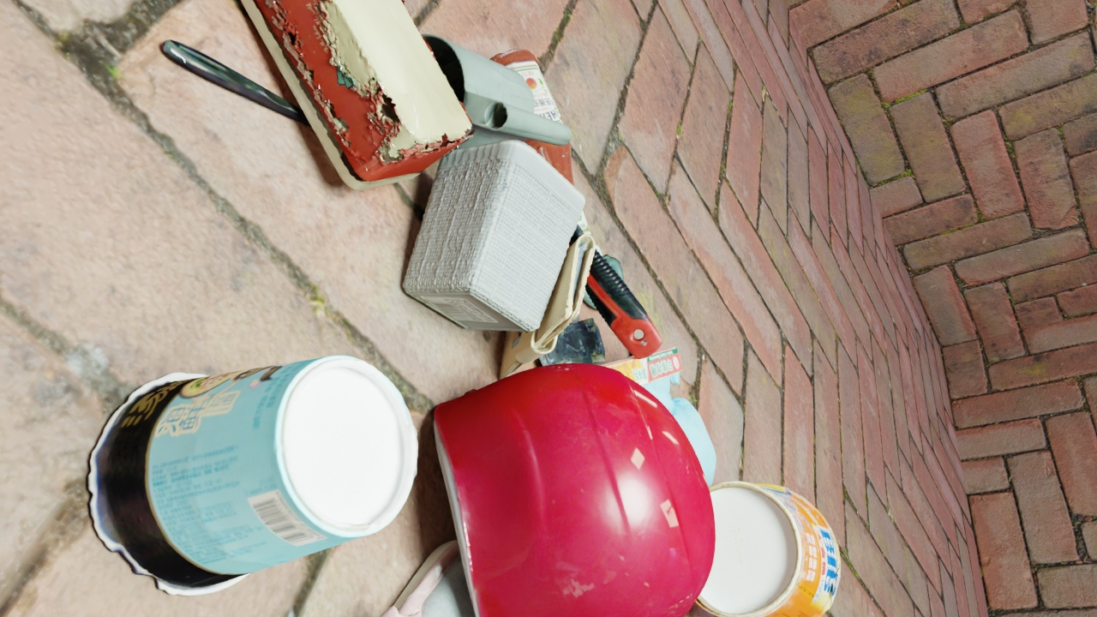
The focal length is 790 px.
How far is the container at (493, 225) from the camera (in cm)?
58.2
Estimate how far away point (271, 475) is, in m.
0.314
